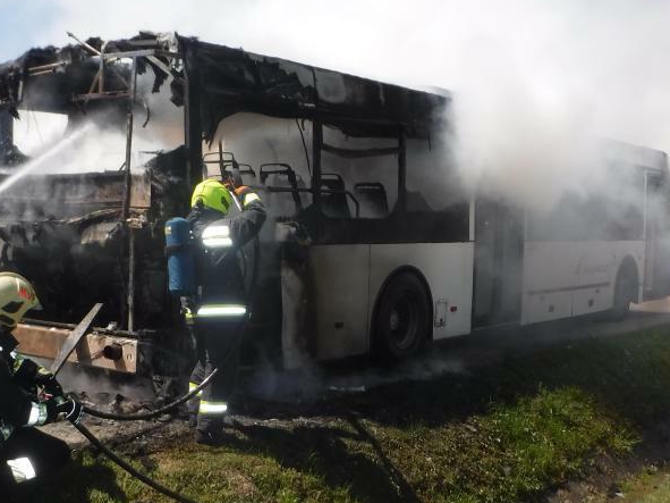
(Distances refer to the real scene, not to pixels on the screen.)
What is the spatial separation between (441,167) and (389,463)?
3.91 m

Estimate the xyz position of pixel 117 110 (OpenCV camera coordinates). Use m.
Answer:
(-1.73, -1.11, 7.25)

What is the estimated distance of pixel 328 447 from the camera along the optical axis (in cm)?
648

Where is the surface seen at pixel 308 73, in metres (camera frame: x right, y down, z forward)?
(-0.22, -1.51, 7.80)

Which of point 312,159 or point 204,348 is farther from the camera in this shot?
point 312,159

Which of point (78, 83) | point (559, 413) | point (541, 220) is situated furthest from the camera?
point (541, 220)

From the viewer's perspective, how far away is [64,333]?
676 centimetres

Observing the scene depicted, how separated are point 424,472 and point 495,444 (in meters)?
1.22

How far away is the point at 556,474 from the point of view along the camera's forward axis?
7.96 meters

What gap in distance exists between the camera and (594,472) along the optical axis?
8403 mm

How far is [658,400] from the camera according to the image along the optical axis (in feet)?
34.5

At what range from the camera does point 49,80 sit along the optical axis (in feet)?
24.7

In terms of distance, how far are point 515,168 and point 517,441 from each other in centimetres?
400

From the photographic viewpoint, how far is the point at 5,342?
4.54m

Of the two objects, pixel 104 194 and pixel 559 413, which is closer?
pixel 104 194

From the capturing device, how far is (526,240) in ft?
37.6

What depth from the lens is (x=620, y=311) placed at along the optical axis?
14.5 m

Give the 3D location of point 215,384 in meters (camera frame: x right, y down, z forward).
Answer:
(-0.80, 0.90, 6.03)

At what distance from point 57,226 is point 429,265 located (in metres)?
3.96

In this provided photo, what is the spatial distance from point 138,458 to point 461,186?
545 cm

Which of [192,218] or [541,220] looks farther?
[541,220]

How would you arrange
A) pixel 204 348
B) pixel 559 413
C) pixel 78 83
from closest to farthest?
pixel 204 348 < pixel 78 83 < pixel 559 413

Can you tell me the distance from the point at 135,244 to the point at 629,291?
10.3m
